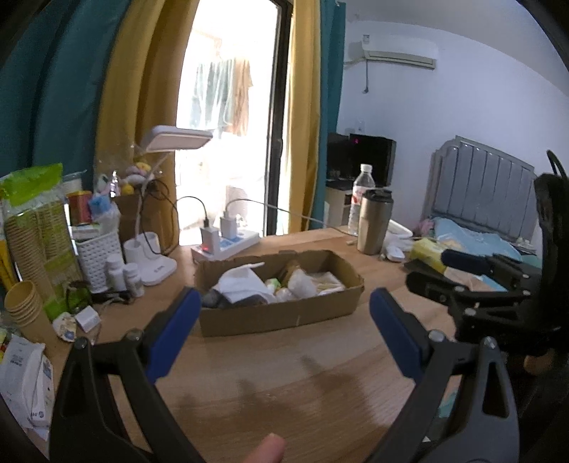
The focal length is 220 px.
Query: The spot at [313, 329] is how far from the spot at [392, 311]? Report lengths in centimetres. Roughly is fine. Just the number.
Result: 26
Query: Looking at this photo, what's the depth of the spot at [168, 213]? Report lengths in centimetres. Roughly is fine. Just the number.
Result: 56
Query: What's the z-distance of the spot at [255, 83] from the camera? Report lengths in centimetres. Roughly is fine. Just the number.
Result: 155
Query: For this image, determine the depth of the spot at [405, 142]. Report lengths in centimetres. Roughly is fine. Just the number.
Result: 184
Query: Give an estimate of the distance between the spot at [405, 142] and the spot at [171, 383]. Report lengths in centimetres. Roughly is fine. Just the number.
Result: 241
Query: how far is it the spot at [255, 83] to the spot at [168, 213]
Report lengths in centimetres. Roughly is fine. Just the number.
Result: 156
